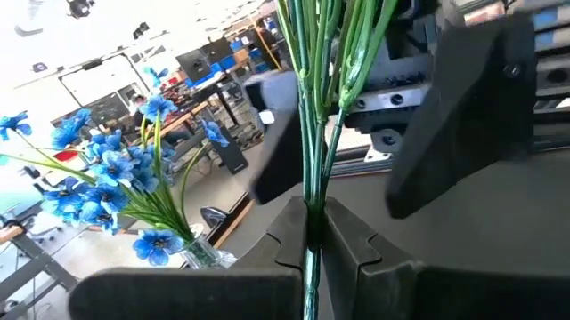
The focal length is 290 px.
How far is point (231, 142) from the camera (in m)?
3.735
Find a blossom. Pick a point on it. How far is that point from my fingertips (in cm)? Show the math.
Where the fingertips would meet: pixel (313, 212), depth: about 11.0 cm
Blossom: pixel (157, 244), depth: about 22.9 cm
Ahead = object depth - fingertip depth = 22.9 - 11.0 = 11.9 cm
Right of the fingertips: about -11.4 cm
Down from the fingertips: about 4.6 cm
Straight-line distance = sqrt(ahead^2 + right^2 + down^2) = sqrt(11.9^2 + (-11.4)^2 + 4.6^2) = 17.1 cm
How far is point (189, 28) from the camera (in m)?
4.414
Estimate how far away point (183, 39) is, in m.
4.413
